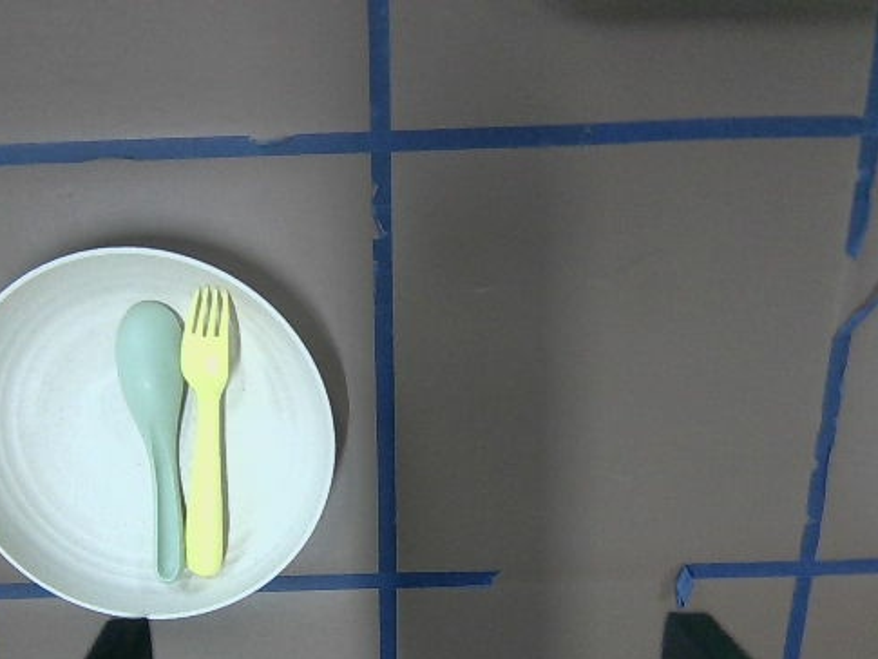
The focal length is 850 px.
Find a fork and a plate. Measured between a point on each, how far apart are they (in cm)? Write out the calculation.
Fork: at (207, 326), depth ≈ 42.6 cm
Plate: at (46, 448), depth ≈ 45.8 cm
Difference across the image ≈ 11.1 cm
Depth difference = 45.8 - 42.6 = 3.2 cm
Straight-line distance = √(difference across the image² + depth difference²) = √(11.1² + 3.2²) = 11.6 cm
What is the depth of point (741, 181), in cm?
41.8
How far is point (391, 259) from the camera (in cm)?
42.9
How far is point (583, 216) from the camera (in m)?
0.422
